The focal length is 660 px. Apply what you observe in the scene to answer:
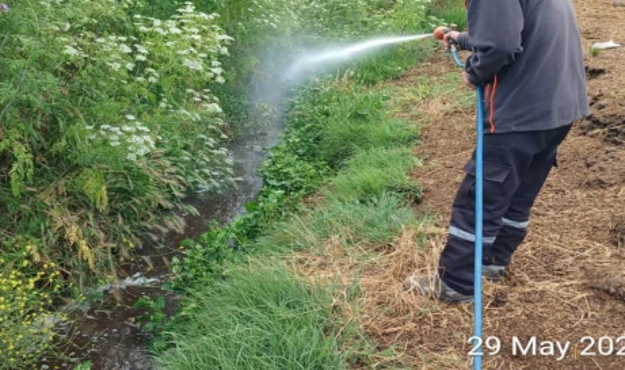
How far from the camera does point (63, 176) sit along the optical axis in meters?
4.90

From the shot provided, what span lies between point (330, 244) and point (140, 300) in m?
1.45

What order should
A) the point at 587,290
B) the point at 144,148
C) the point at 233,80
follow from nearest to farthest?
the point at 587,290 → the point at 144,148 → the point at 233,80

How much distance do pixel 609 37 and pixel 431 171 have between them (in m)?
4.38

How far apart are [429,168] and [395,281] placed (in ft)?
6.86

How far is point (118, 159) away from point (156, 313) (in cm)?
115

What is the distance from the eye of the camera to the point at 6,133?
444 centimetres

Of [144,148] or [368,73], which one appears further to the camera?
[368,73]

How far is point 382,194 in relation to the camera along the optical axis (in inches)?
211

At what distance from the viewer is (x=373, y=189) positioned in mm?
5614

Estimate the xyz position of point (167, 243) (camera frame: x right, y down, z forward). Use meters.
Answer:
(-1.29, 0.52, 5.76)

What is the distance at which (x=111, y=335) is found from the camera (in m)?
4.58

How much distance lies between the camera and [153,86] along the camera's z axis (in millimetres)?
5843

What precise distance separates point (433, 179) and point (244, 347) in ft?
8.95

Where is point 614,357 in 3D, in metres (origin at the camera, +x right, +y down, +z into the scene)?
(1.44, 0.82, 3.25)

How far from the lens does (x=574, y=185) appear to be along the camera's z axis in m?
5.17

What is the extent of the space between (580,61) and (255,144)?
15.9 ft

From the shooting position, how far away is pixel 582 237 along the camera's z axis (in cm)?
437

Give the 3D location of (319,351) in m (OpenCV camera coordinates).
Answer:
(0.03, 0.86, 3.40)

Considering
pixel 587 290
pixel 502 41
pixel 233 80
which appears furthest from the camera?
pixel 233 80

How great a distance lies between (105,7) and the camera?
15.3ft

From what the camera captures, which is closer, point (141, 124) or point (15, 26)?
point (15, 26)

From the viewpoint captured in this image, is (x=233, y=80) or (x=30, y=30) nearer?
(x=30, y=30)
